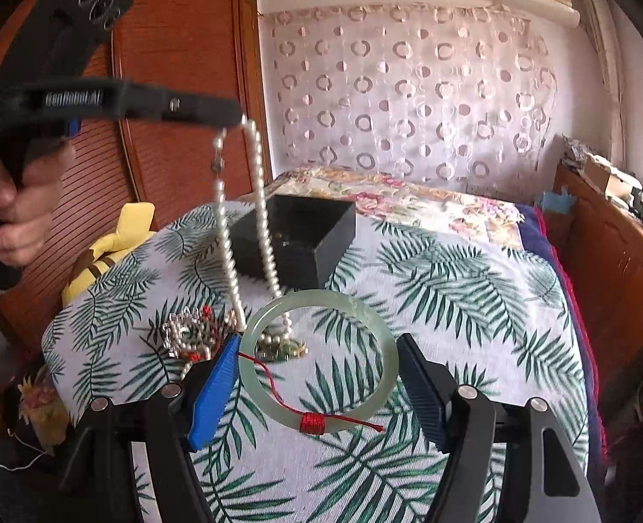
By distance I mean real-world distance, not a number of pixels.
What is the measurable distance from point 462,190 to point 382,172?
0.68 metres

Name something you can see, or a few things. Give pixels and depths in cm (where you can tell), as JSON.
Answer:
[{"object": "black box", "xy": [295, 238]}, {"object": "wooden cabinet", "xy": [615, 247]}, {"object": "wooden panel", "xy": [169, 160], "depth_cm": 91.8}, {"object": "palm-leaf cloth", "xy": [451, 290], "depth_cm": 27.7}, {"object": "yellow soft toy", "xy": [113, 247], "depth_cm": 56.7}, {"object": "pale green jade bangle", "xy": [321, 360]}]

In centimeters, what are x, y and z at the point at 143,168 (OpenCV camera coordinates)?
(-67.8, -36.0, 80.5)

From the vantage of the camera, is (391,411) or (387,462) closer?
(387,462)

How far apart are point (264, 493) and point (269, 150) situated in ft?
8.42

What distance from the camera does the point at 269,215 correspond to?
15.13 inches

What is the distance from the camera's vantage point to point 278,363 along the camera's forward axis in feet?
0.72

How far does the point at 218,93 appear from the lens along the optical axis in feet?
3.41

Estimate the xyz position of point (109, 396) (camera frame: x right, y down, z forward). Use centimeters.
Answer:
(-21.5, 13.4, 17.8)

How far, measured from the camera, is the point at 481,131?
5.093 feet

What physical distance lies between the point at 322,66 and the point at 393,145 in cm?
88.7

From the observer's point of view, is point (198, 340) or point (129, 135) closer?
point (198, 340)

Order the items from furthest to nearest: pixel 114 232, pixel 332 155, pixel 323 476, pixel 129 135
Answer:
pixel 332 155 → pixel 129 135 → pixel 114 232 → pixel 323 476

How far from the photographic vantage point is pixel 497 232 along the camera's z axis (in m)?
0.95

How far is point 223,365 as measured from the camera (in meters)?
0.09

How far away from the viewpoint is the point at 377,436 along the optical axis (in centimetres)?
15.9

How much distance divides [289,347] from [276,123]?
240.4 cm

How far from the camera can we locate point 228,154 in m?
1.24
